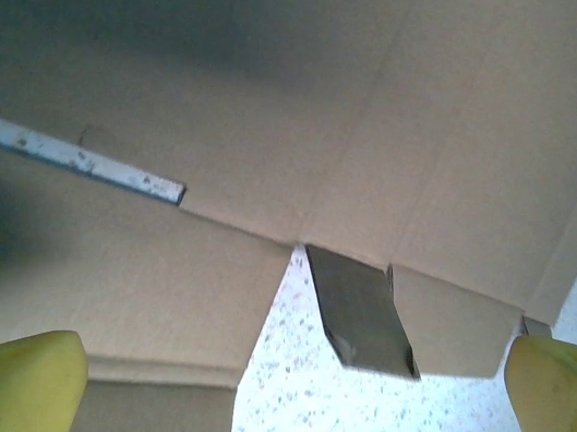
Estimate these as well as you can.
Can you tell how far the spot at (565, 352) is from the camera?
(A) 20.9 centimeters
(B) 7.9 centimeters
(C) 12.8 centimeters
B
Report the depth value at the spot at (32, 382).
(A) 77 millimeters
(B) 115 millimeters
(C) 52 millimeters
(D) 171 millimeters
A
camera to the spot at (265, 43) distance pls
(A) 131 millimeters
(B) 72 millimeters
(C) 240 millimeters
A
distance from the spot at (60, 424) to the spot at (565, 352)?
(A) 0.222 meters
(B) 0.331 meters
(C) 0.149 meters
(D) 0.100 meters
D
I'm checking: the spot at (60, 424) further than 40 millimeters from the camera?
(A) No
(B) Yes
B
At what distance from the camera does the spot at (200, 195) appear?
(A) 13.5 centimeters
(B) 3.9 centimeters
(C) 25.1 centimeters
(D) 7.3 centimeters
A
